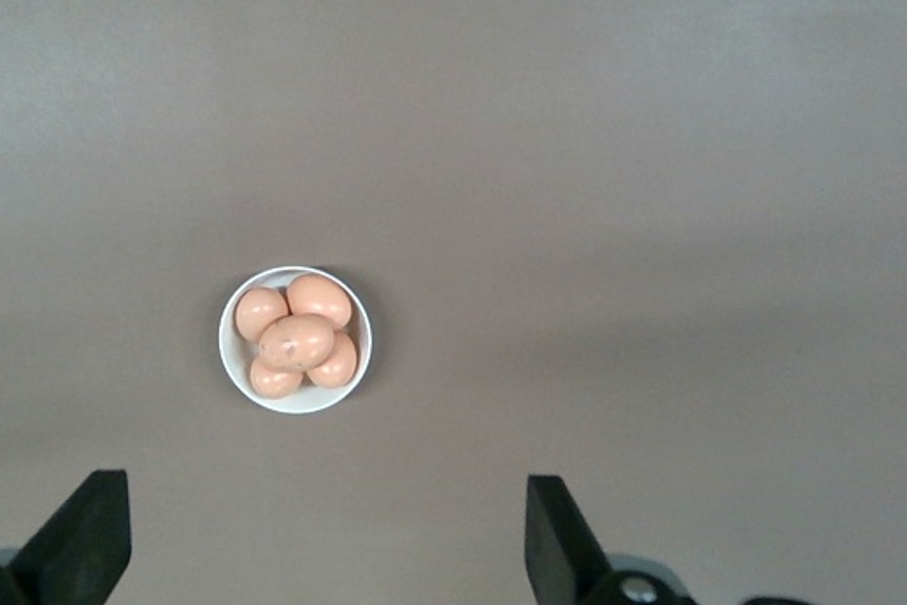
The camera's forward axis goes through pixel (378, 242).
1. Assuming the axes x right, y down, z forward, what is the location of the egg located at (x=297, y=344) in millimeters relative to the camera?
(-58, 73, 487)
